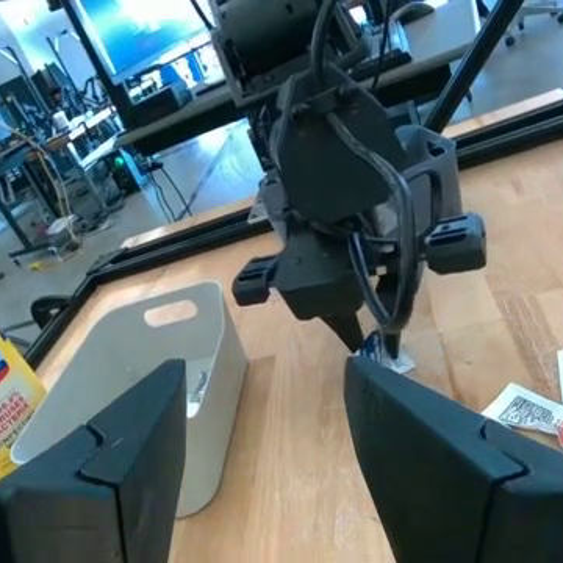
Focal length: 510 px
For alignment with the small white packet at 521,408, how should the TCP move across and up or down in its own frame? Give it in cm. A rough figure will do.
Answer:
right: 17 / down: 12
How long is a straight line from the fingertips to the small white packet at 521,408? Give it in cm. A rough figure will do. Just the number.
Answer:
27
